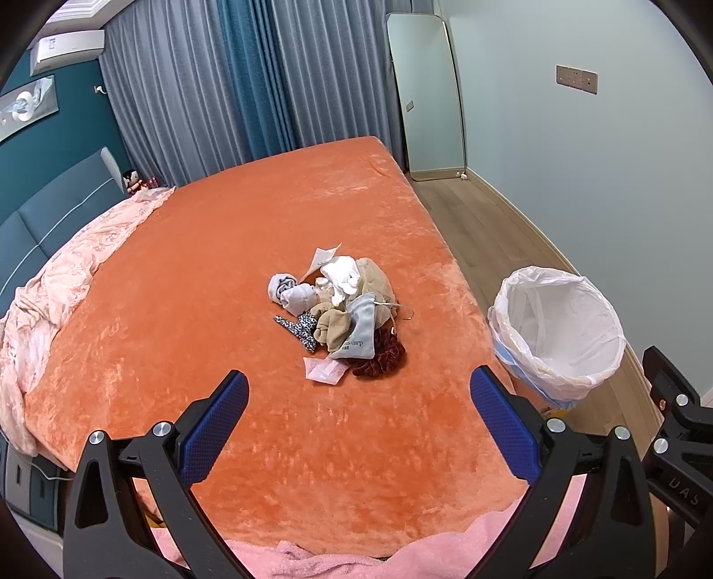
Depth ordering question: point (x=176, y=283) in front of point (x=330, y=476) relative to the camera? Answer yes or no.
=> No.
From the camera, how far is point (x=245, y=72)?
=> 55.6 inches.
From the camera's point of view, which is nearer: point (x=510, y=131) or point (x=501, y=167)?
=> Point (x=510, y=131).
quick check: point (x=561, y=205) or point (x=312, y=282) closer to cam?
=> Point (x=312, y=282).
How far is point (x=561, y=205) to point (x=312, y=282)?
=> 48.6 inches.
